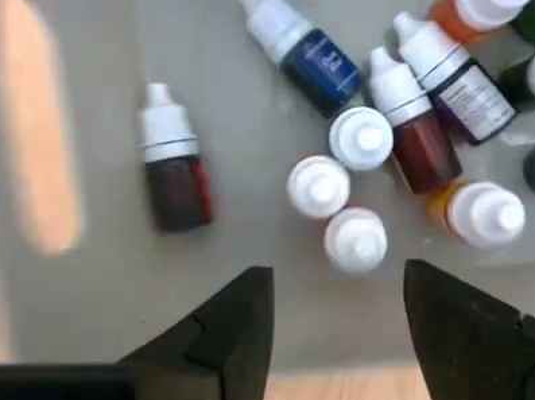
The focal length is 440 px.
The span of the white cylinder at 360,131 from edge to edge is 0.7 inches.
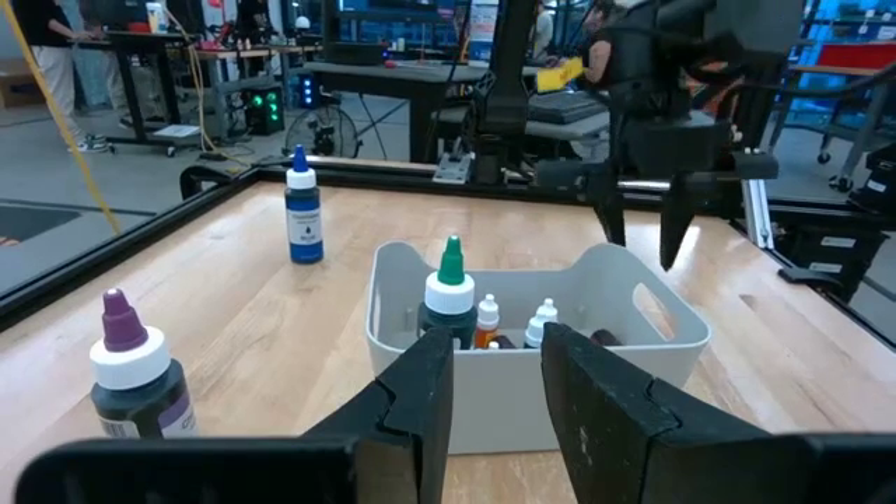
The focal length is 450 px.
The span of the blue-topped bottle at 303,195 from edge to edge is 1.2 inches.
